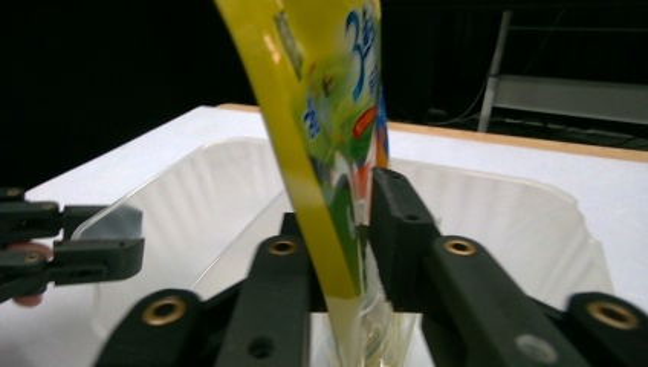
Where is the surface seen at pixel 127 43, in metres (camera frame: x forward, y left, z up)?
(1.148, 0.681, 0.486)

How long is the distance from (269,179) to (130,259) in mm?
112

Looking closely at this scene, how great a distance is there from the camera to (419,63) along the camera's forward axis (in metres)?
1.515

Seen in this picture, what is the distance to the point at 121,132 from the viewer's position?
1.216 m

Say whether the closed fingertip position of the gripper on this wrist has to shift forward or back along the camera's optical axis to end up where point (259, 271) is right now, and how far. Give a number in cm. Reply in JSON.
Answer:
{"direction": "back", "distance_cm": 4.6}

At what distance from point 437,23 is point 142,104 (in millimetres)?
1259

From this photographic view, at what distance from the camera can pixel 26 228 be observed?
182 mm

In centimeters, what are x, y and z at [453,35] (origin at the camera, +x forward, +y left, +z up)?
(161.7, -63.4, 72.0)

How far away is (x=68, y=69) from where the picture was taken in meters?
1.015

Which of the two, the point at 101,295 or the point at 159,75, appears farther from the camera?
the point at 159,75

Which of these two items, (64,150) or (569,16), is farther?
(569,16)

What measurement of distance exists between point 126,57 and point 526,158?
128.0 cm

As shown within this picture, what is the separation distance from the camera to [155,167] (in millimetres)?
411

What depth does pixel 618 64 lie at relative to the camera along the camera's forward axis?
1.304m

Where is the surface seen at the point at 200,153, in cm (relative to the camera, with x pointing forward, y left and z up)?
(23.9, 8.8, 2.1)

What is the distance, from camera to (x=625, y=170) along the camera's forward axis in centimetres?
33.1

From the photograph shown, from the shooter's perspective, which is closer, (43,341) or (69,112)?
(43,341)

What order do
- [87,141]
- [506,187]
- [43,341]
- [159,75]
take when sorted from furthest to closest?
[159,75] → [87,141] → [43,341] → [506,187]

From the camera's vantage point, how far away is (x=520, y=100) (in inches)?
57.87

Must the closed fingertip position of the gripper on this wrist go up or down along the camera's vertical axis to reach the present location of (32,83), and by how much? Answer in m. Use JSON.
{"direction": "up", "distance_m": 0.295}

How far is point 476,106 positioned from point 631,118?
1.984ft

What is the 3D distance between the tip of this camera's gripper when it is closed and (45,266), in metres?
0.147

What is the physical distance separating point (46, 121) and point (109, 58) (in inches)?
11.09

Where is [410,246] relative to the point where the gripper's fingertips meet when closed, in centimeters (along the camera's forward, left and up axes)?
(-3.7, -1.1, -0.8)

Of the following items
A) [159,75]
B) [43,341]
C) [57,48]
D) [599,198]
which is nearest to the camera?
[43,341]

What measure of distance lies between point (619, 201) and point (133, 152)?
0.549m

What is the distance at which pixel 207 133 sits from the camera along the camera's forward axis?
18.98 inches
